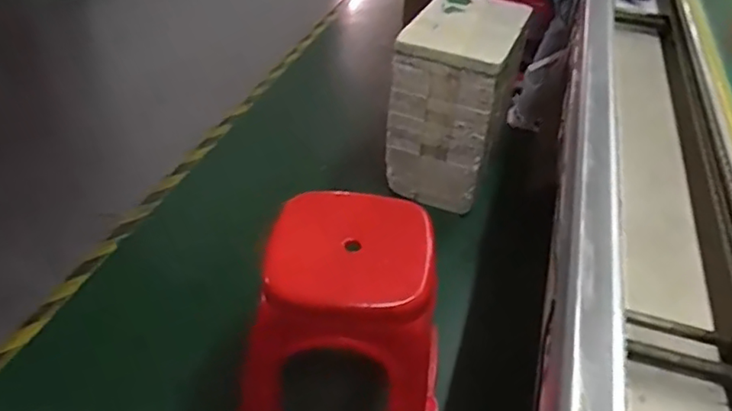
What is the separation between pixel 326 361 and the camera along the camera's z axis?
4.052ft

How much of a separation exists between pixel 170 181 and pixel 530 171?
3.522 feet

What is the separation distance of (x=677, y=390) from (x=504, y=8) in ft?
4.42

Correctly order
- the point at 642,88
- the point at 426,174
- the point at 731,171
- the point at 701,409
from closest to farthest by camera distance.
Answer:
the point at 701,409 → the point at 731,171 → the point at 642,88 → the point at 426,174

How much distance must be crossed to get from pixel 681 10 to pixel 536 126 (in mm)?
784

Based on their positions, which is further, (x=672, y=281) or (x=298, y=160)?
(x=298, y=160)

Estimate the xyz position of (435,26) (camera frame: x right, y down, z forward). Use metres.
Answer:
(0.187, -0.483, 1.588)

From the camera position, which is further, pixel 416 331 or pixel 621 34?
pixel 621 34

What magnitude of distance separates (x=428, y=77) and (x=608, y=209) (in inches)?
37.93

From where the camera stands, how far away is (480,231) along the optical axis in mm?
1634

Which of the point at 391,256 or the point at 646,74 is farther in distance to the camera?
the point at 646,74

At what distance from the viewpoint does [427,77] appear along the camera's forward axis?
1.51m

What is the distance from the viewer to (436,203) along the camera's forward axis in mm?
1722

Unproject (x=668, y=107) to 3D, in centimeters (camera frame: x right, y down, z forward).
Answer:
(53.0, -17.3, 102.8)

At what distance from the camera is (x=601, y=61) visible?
894 millimetres

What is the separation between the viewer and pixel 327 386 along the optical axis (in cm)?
125.7

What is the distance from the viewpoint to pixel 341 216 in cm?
103.0

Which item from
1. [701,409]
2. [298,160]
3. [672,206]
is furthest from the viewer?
[298,160]

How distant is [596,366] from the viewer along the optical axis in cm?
45.7

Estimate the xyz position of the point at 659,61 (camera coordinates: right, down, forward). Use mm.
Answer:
(576, -284, 1153)

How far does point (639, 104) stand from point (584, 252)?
1.851ft

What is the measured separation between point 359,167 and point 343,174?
0.227 ft

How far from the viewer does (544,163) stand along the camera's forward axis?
1604mm
